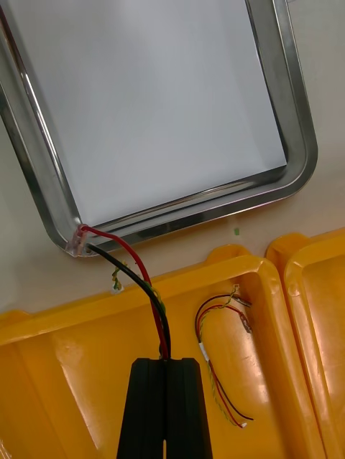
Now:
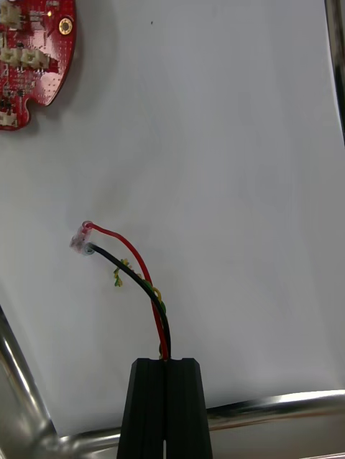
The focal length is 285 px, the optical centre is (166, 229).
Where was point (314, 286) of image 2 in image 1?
[241, 100]
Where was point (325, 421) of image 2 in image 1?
[256, 188]
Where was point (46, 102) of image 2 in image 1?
out of view
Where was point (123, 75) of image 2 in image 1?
out of view
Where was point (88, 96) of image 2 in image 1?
out of view
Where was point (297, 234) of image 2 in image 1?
[227, 66]
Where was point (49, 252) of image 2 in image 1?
[81, 87]
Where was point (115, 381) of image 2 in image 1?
[122, 180]
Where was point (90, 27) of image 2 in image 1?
out of view
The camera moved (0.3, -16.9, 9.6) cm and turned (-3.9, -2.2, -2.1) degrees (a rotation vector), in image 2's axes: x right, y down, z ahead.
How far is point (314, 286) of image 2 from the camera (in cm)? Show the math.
Same point in image 1: (241, 100)
Lens distortion: small
Without the rotation = (241, 100) rotated by (3.9, 2.2, 2.1) degrees = (261, 77)
Shift in y = 77 - 286 = -209 px
Pixels from centre = 77 - 229 = -152 px
Depth = (focal length × move down - pixels from centre × move ahead) / shift = (285 × (-16.9) - (-152) × 9.6) / (-209) = (-4816.5 - (-1459.2)) / (-209) = -3357.3 / (-209) = 16.1 cm
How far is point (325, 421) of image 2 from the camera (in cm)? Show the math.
Same point in image 1: (256, 188)
Lens distortion: too large to triangulate
Estimated depth ≈ 16.8 cm
